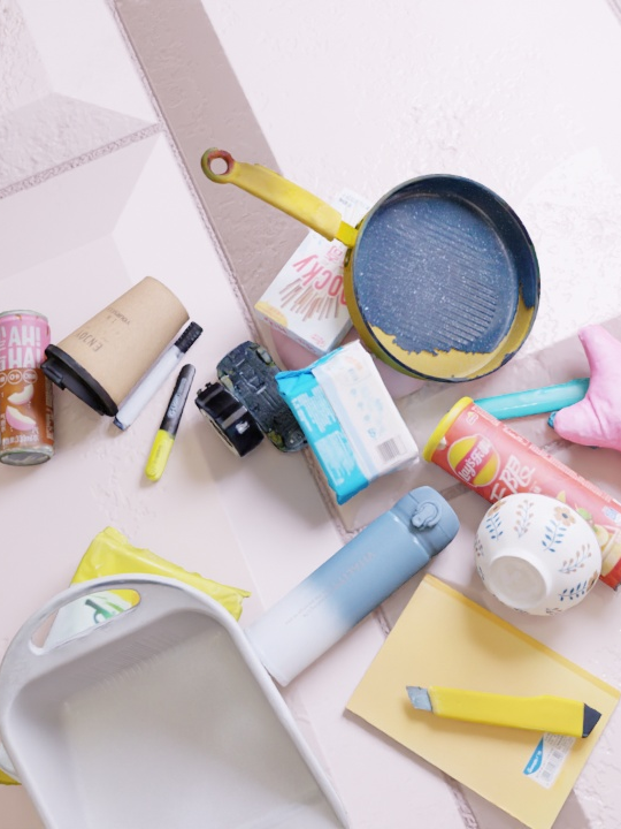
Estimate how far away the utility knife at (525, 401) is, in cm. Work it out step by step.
Opposite edges: (475, 403), (588, 381)
Physical span parallel to the image plane: about 11.2 cm
Apparent span = sqrt((588 - 475)^2 + (403 - 381)^2) = 115 px
Focal length: about 1060 px
Distance = focal length * physical span / apparent span = 1060 * 11.2 / 115 = 103.2 cm
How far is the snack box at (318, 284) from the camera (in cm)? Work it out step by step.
Opposite edges: (370, 204), (280, 331)
Physical span parallel to the image plane: about 15.1 cm
Apparent span = sqrt((370 - 280)^2 + (331 - 204)^2) = 156 px
Distance = focal length * physical span / apparent span = 1060 * 15.1 / 156 = 102.6 cm
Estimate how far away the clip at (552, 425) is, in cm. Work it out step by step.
Opposite edges: (550, 413), (592, 449)
Physical span parallel to the image plane: about 5.3 cm
Apparent span = sqrt((592 - 550)^2 + (449 - 413)^2) = 55 px
Distance = focal length * physical span / apparent span = 1060 * 5.3 / 55 = 102.1 cm
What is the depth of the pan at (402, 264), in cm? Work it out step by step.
Opposite edges: (223, 150), (439, 381)
Physical span parallel to the image plane: about 28.9 cm
Apparent span = sqrt((439 - 223)^2 + (381 - 150)^2) = 316 px
Distance = focal length * physical span / apparent span = 1060 * 28.9 / 316 = 96.9 cm
